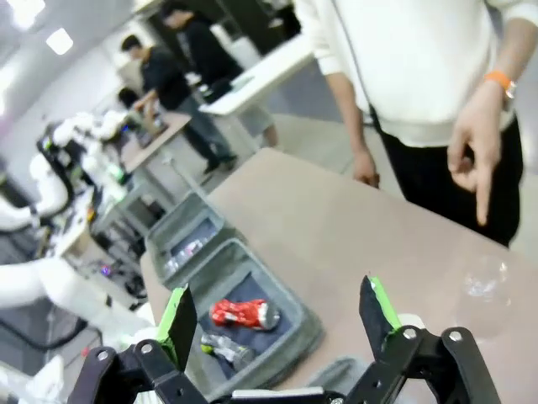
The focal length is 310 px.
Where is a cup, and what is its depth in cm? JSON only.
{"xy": [483, 287], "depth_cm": 36.9}
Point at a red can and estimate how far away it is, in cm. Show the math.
Location: (245, 314)
Opposite edges: (244, 301), (244, 326)
Apparent size = 326 - 301 = 25 px
Actual size: about 4.5 cm
Depth = focal length * actual size / apparent size = 310 * 4.5 / 25 = 55.8 cm
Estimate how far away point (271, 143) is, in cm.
283.8
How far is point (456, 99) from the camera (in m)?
0.402
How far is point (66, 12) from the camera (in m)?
2.489
